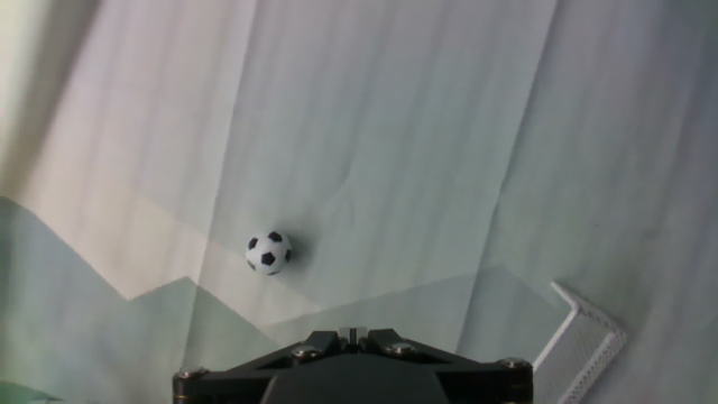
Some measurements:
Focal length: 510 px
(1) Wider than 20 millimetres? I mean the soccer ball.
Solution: yes
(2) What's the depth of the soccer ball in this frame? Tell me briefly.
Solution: Looking through the camera, the soccer ball is about 390 millimetres away.
